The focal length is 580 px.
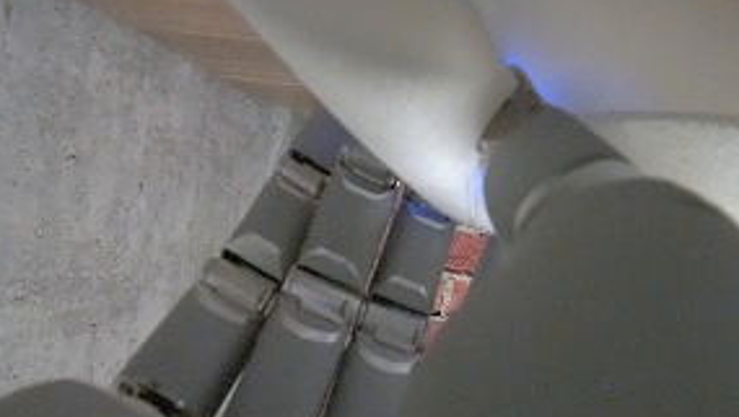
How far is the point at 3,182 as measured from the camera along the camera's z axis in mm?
549

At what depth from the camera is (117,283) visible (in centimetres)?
69.5

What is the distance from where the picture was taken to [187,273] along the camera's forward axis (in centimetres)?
82.2

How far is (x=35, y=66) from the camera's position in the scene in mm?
576

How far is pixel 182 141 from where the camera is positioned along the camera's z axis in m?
0.791

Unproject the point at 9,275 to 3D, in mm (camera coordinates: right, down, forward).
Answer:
(-337, 63, 556)

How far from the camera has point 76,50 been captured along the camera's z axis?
62.1cm

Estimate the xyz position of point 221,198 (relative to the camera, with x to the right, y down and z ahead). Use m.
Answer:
(-0.218, -0.007, 0.889)

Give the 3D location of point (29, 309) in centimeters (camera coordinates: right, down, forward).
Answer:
(-33.5, 9.7, 58.0)

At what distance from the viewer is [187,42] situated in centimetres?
69.2

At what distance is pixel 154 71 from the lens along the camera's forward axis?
28.82 inches

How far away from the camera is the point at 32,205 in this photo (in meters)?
0.579
